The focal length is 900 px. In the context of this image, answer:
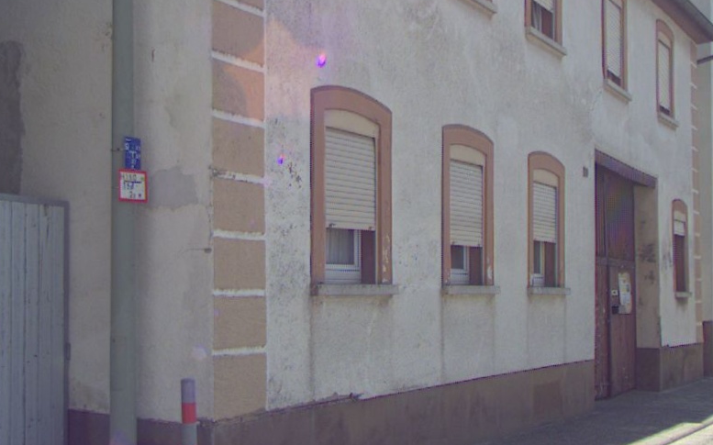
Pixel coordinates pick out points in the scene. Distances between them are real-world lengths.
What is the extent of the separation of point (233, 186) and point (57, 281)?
4.63ft

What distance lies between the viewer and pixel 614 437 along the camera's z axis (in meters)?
8.98

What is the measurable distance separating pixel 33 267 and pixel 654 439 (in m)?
6.25

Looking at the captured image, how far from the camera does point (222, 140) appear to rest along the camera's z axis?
5825 millimetres

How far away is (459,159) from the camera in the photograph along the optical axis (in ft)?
29.4

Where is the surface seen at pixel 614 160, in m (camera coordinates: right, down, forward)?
(3.57, -0.84, 13.38)

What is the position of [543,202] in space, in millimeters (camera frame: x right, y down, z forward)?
(2141, -222, 10950)

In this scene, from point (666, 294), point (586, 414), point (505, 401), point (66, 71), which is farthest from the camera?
point (666, 294)

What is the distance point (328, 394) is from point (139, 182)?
7.04 ft

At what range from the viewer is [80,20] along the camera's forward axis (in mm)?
6195

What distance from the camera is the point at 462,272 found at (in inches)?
346

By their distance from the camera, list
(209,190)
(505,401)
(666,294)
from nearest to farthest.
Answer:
1. (209,190)
2. (505,401)
3. (666,294)

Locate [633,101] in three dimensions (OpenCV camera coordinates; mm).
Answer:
(4094, -1730, 14334)

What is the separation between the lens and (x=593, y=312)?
44.2ft

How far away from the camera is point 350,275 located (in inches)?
279

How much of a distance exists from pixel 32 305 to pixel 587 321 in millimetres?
8195

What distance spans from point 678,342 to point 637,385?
3022mm

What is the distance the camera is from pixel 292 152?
6497 mm

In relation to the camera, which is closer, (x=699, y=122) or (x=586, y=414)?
(x=586, y=414)

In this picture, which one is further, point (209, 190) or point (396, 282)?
point (396, 282)

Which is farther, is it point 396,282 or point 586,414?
point 586,414

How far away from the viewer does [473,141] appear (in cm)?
920

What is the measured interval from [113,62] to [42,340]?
1.86 meters
